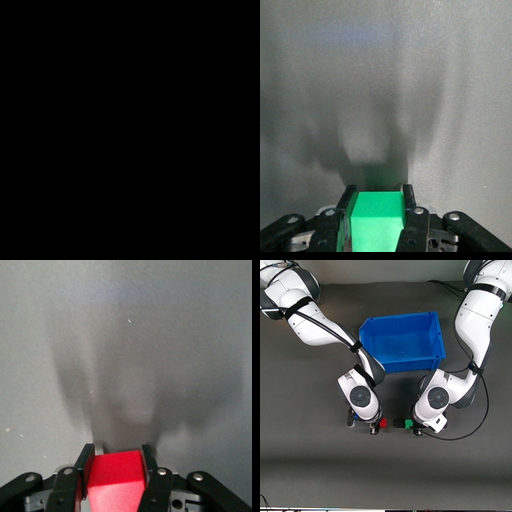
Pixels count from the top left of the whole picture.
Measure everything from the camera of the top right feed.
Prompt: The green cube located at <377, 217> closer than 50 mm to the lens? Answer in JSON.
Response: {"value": false}

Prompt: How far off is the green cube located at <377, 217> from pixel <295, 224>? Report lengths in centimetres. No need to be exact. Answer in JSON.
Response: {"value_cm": 4}

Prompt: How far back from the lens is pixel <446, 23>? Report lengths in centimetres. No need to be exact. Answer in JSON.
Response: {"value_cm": 13}

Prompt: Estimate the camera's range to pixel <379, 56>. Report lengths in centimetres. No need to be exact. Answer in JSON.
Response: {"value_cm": 14}

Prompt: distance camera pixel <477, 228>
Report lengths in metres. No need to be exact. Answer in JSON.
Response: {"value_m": 0.10}

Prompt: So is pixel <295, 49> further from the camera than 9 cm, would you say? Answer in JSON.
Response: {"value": true}

